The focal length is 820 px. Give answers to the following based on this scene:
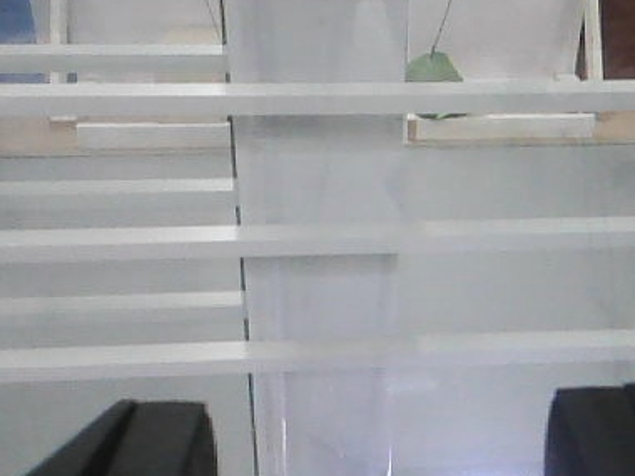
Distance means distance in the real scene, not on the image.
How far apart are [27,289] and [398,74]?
20.6cm

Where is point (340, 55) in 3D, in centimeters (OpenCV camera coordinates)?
(1.0, -8.2, 37.1)

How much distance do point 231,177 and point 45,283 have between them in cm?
10.8

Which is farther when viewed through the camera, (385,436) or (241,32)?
(385,436)

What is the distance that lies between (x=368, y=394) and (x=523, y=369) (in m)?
0.082

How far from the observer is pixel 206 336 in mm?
402

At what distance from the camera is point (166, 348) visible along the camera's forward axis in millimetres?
407

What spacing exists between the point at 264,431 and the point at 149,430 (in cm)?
34.2

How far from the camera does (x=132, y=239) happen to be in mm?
376

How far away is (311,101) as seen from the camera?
354mm

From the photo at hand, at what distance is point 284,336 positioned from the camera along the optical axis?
1.327 ft

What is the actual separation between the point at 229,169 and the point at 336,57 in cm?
7.1

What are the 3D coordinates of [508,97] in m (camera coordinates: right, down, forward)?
(0.095, -0.069, 0.401)

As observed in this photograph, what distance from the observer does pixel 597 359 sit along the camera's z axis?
0.392m

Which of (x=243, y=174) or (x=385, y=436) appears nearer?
(x=243, y=174)

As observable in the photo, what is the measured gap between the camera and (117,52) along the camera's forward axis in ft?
1.218

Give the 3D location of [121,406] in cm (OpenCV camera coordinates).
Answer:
(-2.7, 2.3, 11.6)

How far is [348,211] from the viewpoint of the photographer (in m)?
0.386

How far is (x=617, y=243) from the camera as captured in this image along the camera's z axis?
37.0cm

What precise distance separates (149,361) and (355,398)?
0.106m

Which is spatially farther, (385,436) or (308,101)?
(385,436)
